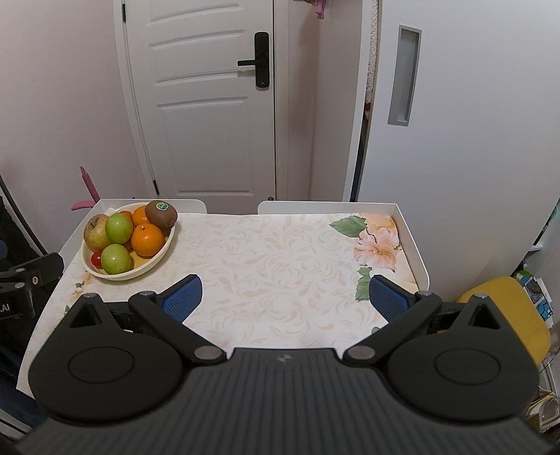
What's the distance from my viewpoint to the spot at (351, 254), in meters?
0.43 m
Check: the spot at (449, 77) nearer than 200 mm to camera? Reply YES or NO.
NO
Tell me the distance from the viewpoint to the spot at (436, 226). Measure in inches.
24 in
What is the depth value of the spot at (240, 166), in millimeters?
1417 mm
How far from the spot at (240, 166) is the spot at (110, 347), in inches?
56 in
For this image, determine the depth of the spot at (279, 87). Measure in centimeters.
113 cm
